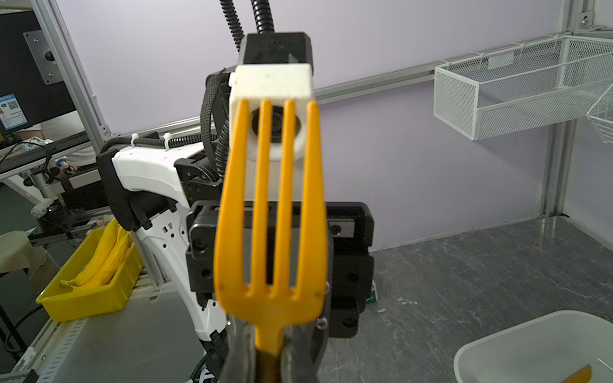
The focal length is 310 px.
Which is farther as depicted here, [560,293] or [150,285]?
[150,285]

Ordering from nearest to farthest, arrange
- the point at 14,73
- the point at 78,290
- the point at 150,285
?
the point at 14,73 → the point at 78,290 → the point at 150,285

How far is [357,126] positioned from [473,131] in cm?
22.4

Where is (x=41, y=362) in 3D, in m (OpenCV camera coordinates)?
(-0.596, 0.360, 0.659)

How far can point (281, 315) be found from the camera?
0.246 ft

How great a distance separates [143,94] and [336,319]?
25.22 inches

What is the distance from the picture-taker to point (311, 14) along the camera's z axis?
0.61 m

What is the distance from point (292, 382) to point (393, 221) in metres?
0.79

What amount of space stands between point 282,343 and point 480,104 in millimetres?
604

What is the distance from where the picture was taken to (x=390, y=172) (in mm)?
776

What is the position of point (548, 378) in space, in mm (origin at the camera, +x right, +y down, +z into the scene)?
(349, 253, 535)

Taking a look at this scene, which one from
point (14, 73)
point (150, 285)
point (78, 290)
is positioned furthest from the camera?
point (150, 285)

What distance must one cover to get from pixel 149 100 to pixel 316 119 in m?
0.66

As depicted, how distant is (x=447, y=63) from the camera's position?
666 mm

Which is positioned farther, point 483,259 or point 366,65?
point 483,259

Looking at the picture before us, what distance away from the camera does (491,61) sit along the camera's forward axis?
0.68 metres

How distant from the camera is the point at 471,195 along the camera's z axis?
0.83 meters

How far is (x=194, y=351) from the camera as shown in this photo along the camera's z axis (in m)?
0.64

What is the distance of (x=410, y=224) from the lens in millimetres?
843

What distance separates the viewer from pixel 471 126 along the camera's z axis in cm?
59.0

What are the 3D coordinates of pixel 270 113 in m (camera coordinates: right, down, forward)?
(-0.013, -0.025, 0.105)

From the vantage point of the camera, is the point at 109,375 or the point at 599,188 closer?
the point at 109,375

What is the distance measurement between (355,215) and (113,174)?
0.37 metres
